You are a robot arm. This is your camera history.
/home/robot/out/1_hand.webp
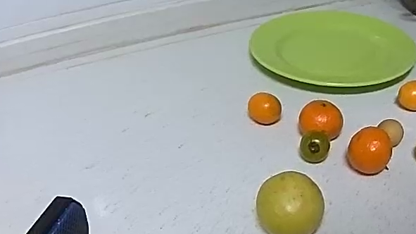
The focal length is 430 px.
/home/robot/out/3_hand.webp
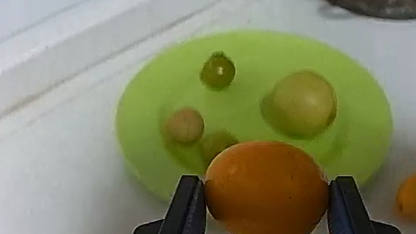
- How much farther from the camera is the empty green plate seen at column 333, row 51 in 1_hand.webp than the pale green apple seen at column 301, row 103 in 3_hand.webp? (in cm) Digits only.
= 26.4
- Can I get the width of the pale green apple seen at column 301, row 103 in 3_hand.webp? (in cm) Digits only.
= 5.5
